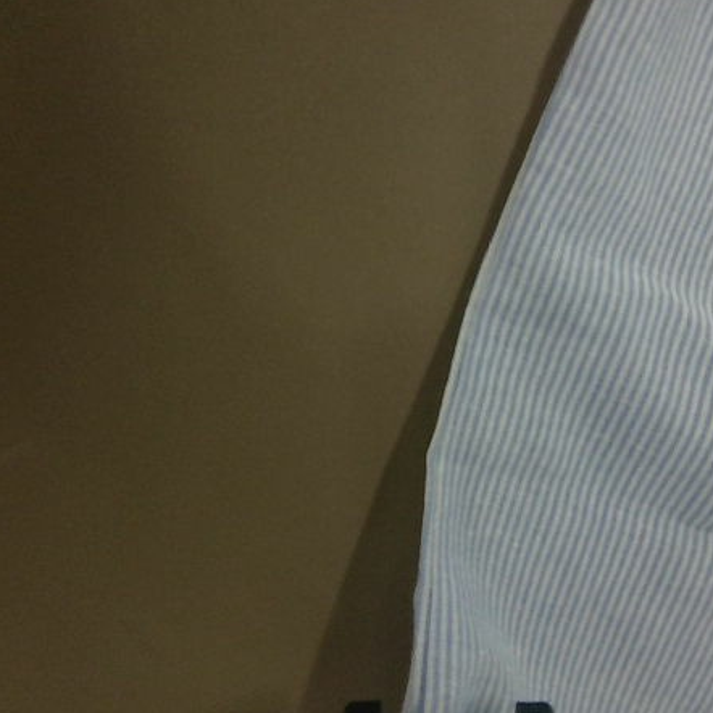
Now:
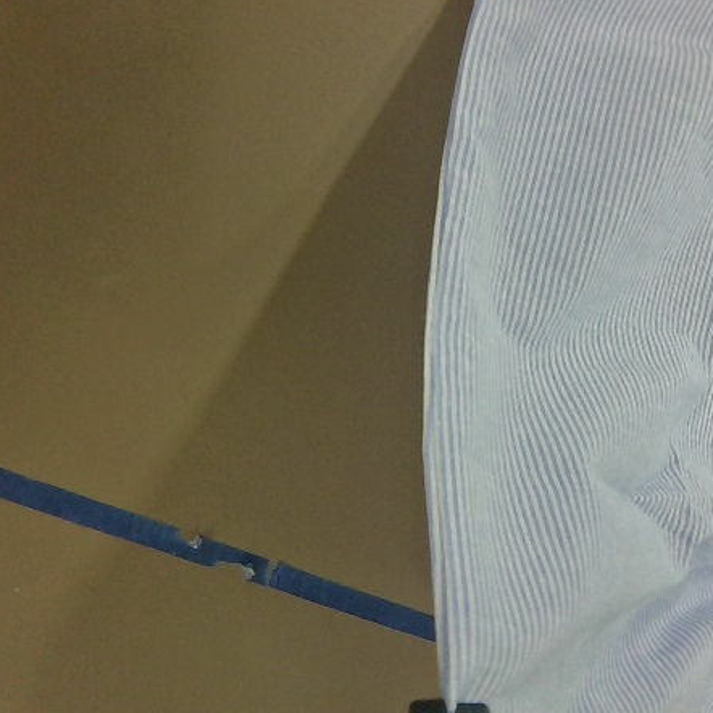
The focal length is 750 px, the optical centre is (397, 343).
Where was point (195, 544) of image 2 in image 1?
out of view
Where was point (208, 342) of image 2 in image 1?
[165, 543]
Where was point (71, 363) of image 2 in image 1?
out of view
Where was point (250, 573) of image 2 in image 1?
out of view
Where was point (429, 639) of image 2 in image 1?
out of view
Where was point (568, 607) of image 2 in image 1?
out of view
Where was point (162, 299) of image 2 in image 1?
[92, 479]
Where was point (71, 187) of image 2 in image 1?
out of view
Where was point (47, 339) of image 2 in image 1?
out of view
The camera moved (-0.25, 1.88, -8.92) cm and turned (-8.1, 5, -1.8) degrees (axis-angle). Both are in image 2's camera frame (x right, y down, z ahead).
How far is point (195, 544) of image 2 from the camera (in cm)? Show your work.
Same point in image 1: out of view, so can't triangulate
Depth ~ 26.5 cm
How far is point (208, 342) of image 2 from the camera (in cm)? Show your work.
Same point in image 1: (165, 543)
Lens distortion: small
Corrected for the turn = (165, 543) rotated by (8.1, -5, 1.8) degrees = (94, 429)
Parallax in x = 94 - 208 = -114 px
Pixels from centre = 94 - 397 = -303 px
Depth = (focal length * move right - pixels from centre * move ahead) / parallax = (750 * (-0.25) - (-303) * (-8.92)) / (-114) = (-187.5 - 2702.76) / (-114) = -2890.26 / (-114) = 25.4 cm
